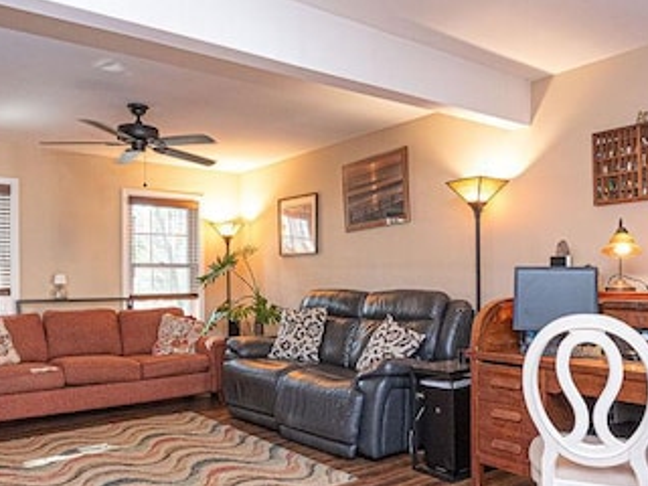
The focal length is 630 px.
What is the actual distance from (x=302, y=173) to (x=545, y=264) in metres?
2.99

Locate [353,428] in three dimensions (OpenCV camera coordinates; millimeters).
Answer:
(186, 1143, 3822)

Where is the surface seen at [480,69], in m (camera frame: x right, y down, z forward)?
(0.95, -1.03, 3.82)

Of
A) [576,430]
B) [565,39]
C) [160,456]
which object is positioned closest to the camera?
[576,430]

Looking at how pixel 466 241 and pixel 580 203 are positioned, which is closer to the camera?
pixel 580 203

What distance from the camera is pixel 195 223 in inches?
281

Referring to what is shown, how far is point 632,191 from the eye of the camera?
3.44 metres

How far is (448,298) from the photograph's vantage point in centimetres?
445

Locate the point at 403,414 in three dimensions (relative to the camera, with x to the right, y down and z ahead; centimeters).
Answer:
(51, 109, 393)

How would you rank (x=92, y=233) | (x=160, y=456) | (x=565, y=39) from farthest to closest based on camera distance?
(x=92, y=233) > (x=160, y=456) > (x=565, y=39)

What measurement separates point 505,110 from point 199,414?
3.37 m

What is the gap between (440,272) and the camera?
4739mm

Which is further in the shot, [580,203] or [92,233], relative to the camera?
[92,233]

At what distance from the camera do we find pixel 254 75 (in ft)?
13.1

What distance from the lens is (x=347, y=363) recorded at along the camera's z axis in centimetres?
468

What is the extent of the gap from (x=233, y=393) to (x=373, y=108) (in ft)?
7.99

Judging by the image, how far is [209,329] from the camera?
657 centimetres

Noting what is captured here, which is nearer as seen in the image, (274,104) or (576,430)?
(576,430)

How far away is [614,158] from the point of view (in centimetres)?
355

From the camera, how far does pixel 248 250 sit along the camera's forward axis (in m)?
6.93

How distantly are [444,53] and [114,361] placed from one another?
12.0ft

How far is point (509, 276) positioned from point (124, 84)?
280 centimetres

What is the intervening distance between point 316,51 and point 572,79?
1.69 metres
